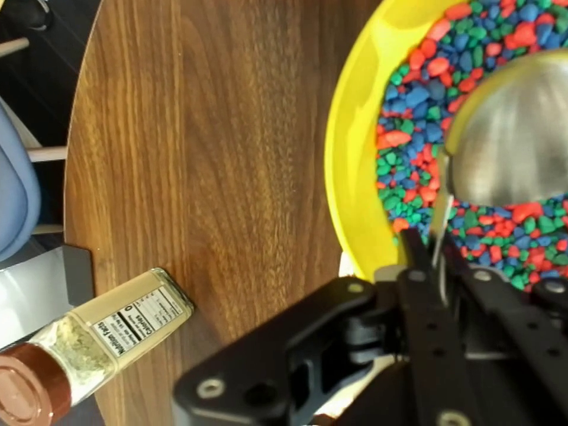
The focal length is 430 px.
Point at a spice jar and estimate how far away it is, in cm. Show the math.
Pixel: (50, 370)
Endpoints: (67, 313), (107, 382)
Span in pixels = sqrt((107 - 67)**2 + (382 - 313)**2) = 80 px
Actual span ~ 4.3 cm
Distance from the camera = focal length * actual span / span in pixels = 430 * 4.3 / 80 = 23.1 cm
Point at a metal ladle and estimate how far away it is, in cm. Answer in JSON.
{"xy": [561, 122], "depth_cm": 12.0}
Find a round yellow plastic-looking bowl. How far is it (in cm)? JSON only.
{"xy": [395, 30], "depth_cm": 16.5}
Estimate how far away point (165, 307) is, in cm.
28.3
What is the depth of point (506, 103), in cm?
12.2
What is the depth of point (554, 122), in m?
0.120
